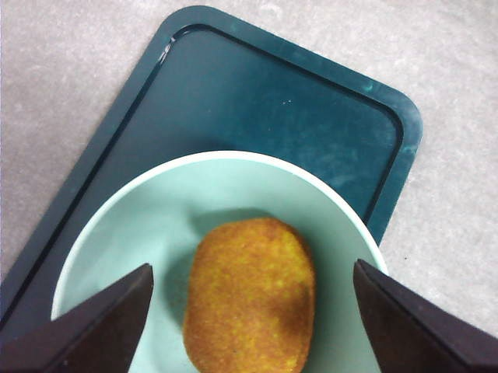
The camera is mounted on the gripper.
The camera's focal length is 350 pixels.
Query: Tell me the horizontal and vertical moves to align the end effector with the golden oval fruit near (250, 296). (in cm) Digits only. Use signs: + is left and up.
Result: [0.3, -2.0]
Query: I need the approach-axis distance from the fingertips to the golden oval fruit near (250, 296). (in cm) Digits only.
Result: 1.3
